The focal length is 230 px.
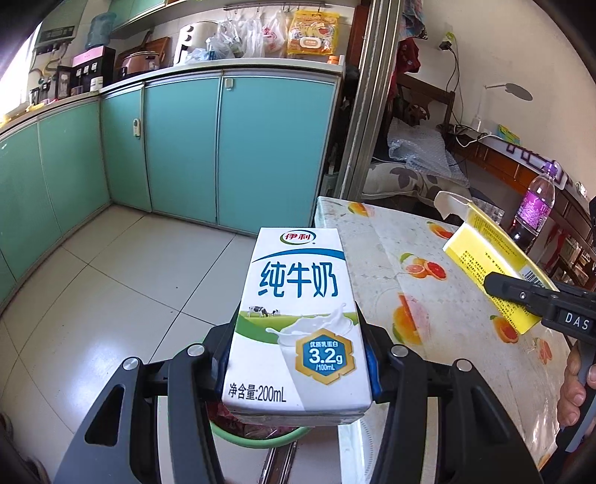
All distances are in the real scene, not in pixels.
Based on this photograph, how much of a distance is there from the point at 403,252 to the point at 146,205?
1.239 metres

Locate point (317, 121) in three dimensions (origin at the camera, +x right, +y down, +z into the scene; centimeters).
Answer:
(6.4, -43.5, 68.0)

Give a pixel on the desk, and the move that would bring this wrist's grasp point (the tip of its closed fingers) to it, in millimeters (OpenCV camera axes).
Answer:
(428,290), offset (167, 17, 127)

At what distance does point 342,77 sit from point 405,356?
2.620 ft

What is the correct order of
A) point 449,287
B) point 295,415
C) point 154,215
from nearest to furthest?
1. point 295,415
2. point 449,287
3. point 154,215

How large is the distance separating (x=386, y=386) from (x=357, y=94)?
1.812ft

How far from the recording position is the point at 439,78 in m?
0.794

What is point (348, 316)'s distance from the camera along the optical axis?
94 mm

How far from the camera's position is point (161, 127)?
762 millimetres

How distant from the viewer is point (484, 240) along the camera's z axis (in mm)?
146

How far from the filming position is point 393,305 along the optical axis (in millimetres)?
231

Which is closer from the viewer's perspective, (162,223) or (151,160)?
(151,160)

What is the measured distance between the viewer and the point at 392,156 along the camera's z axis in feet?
2.381

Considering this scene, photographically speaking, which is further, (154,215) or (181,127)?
(154,215)

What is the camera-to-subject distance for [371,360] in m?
0.076

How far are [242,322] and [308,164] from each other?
77.1 centimetres

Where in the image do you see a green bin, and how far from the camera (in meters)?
(257, 443), 0.238 meters

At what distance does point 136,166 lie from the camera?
0.895 meters

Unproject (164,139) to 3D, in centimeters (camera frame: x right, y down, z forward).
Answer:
(-59.1, -49.0, 79.6)
